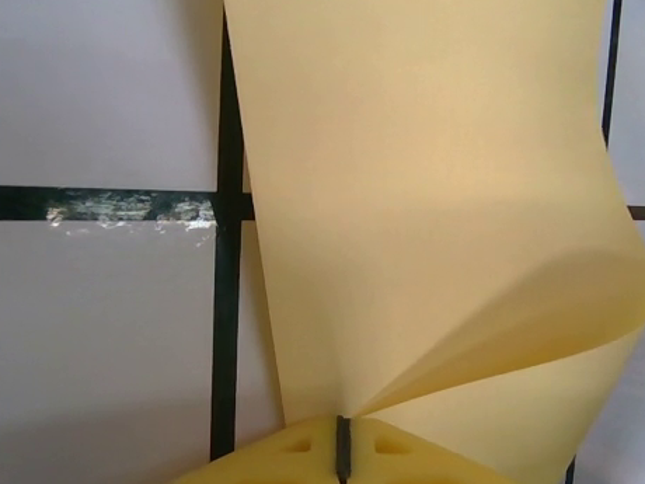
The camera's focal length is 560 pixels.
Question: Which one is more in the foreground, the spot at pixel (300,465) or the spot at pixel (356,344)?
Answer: The spot at pixel (300,465) is closer.

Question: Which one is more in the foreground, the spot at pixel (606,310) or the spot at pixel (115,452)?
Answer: The spot at pixel (115,452) is closer.

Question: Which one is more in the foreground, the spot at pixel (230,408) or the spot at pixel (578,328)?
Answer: The spot at pixel (230,408) is closer.

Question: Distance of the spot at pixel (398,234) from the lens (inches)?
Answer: The spot at pixel (398,234) sits about 3.9 inches away.

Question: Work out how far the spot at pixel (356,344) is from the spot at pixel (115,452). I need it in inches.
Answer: Best guess: 1.6 inches.

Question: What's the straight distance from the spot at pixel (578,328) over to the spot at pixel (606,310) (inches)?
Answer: Just about 0.6 inches.

